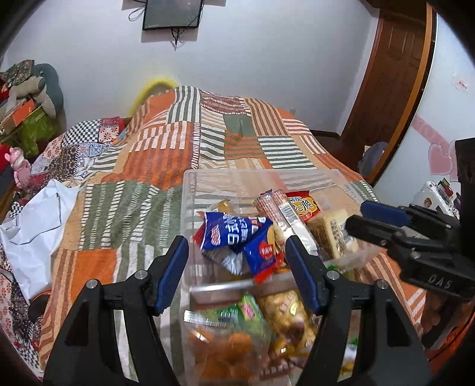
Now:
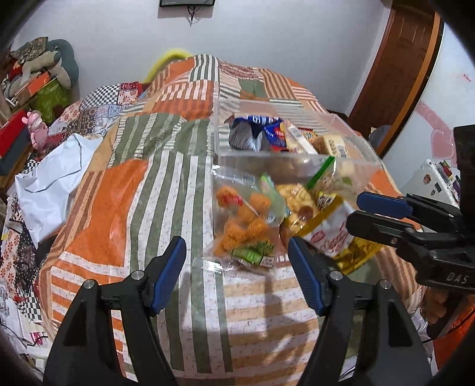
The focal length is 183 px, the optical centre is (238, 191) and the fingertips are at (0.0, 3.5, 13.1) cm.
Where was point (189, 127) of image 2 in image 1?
[160, 203]
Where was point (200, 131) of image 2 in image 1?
[173, 208]
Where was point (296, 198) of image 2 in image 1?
[286, 315]
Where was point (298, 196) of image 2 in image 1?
[288, 311]
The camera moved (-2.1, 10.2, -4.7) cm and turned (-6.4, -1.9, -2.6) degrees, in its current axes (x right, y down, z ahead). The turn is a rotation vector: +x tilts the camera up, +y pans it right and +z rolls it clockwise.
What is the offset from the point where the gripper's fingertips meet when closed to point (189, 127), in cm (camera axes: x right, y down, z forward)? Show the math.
Match in image 1: (160, 203)
Lens distortion: too large to triangulate
Depth ≈ 30.8 cm
Right of the camera ≈ -8.9 cm
Down from the camera ≈ -11.6 cm
From the fingertips = (right, down, depth) - fingertips = (-8.9, -11.6, 30.8) - (0.0, 3.5, 13.1) = (-8.9, -15.1, 17.7) cm
Between the fingers? no
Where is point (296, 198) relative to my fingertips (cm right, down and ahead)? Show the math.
Match in image 1: (286, 315)
Lens distortion: too large to triangulate
Depth ≈ 20.7 cm
Right of the camera ≈ 6.8 cm
Down from the camera ≈ 0.8 cm
From the fingertips = (right, down, depth) - fingertips = (6.8, 0.8, 20.7) - (0.0, 3.5, 13.1) = (6.8, -2.7, 7.6) cm
Between the fingers? no
